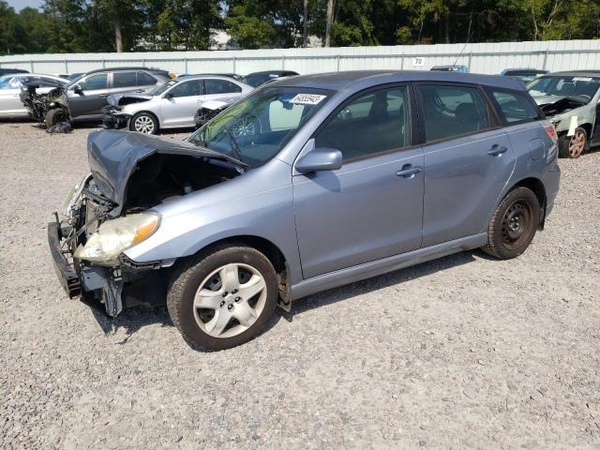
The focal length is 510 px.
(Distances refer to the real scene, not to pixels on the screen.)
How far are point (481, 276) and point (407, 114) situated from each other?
1651 millimetres

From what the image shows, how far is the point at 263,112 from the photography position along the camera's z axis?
13.5ft

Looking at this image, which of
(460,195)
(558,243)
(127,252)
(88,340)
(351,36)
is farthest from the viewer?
(351,36)

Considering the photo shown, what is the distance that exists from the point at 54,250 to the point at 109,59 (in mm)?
29884

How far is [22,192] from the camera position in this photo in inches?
297

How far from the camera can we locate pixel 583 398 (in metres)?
2.94

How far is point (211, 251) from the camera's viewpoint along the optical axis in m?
3.22

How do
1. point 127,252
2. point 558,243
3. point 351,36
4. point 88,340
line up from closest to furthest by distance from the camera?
point 127,252 < point 88,340 < point 558,243 < point 351,36

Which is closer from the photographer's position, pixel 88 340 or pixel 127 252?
pixel 127 252

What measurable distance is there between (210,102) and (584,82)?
8545mm

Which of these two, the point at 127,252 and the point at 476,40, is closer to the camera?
the point at 127,252

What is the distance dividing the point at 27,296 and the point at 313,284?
242 cm

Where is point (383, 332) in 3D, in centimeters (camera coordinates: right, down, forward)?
(61, 78, 365)

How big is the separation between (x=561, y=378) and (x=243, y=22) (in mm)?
43970

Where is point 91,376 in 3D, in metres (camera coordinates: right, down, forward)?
(-1.31, 0.95, 3.17)

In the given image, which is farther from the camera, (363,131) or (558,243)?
(558,243)

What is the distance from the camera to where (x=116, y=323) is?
3.77 m

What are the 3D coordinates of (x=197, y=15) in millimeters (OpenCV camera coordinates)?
(-9291, -18964, 45750)

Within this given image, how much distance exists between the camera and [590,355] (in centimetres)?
335

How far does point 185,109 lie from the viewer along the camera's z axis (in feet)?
44.3

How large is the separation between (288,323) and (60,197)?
4.95 meters

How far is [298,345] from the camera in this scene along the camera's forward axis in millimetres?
3516

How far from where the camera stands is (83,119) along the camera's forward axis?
14.4 m
